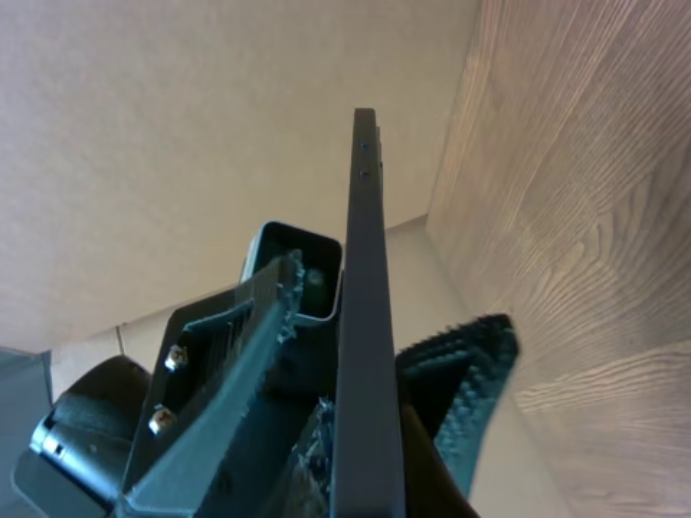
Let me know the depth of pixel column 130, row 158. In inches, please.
Roughly 20.3 in from the viewpoint.

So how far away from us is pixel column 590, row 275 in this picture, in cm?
About 47.1 cm from the camera.

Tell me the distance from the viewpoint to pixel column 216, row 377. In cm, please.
About 12.9 cm from the camera.

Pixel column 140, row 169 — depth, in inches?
21.0 in from the camera.

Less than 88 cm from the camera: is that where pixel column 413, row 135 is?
Yes.

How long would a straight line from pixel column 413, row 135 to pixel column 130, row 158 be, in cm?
Approximately 36.4 cm.

